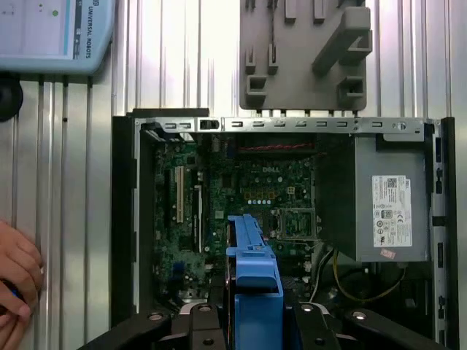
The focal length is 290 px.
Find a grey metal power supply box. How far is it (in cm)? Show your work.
Location: (372, 230)
Edge pixels: (370, 135), (374, 261)
Apparent size = √((374 − 370)² + (261 − 135)²) = 126 px
Actual size ≈ 13.8 cm
Distance from the camera = focal length × actual size / apparent size = 290 × 13.8 / 126 = 31.8 cm
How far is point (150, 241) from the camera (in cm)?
41.2
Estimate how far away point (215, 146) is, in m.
0.432
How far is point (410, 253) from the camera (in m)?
0.313
